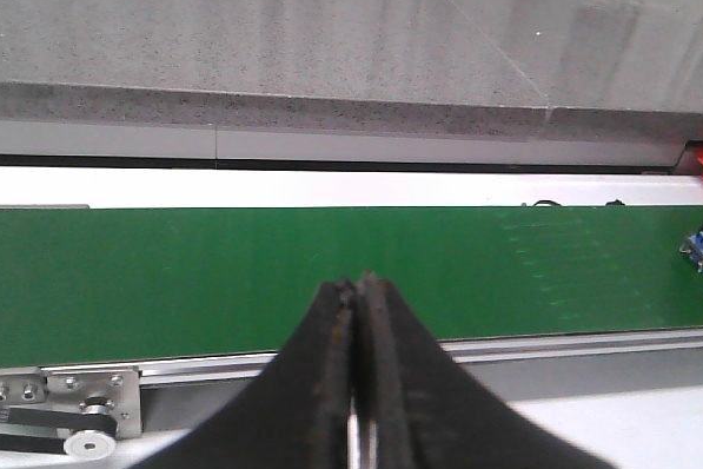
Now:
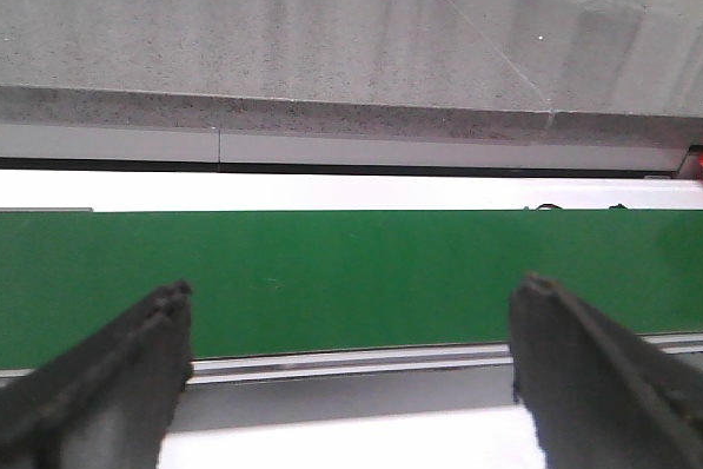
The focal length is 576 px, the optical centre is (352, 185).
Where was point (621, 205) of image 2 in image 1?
[618, 201]
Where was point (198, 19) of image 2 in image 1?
[195, 15]
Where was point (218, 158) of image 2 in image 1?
[214, 154]
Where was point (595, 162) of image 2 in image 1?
[592, 158]
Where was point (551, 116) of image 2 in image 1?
[549, 111]
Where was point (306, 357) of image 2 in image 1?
hidden
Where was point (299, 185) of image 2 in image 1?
[297, 182]
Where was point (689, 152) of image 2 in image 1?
[686, 148]
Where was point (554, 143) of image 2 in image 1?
[551, 139]
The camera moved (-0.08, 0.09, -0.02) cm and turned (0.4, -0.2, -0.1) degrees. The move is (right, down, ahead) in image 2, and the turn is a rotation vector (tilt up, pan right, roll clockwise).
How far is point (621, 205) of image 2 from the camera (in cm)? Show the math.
In image 1: (618, 201)
Lens distortion: small
With the camera's turn undone = (618, 201) rotated by (-0.4, 0.2, 0.1) degrees = (620, 206)
Disparity in x = 620 - 621 = -1 px, too small to triangulate
Estimated depth ≈ 66.9 cm
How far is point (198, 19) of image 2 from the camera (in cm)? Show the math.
In image 1: (195, 15)
Lens distortion: small
With the camera's turn undone = (195, 15) rotated by (-0.4, 0.2, 0.1) degrees = (198, 19)
Disparity in x = 198 - 198 = 0 px, too small to triangulate
Estimated depth ≈ 77.0 cm
